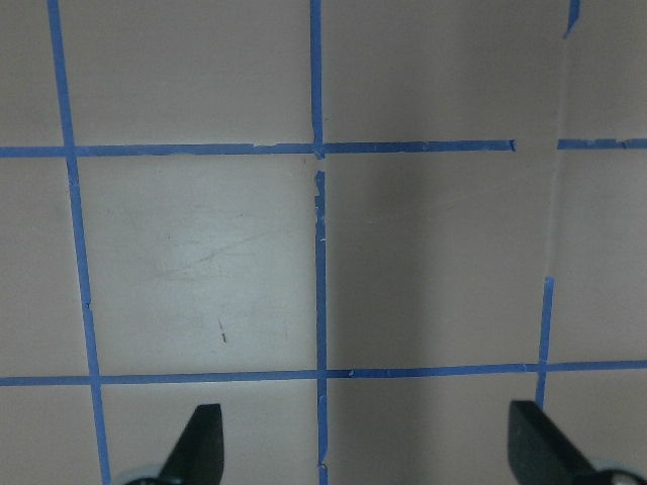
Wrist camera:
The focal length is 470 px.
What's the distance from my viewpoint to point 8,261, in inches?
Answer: 18.7 inches
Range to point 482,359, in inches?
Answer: 19.6 inches
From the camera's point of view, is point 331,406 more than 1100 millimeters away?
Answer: no
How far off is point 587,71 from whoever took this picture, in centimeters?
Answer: 45.7 centimeters
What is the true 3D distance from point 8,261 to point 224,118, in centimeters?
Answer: 26.4 centimeters
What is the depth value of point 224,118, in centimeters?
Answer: 45.8 centimeters
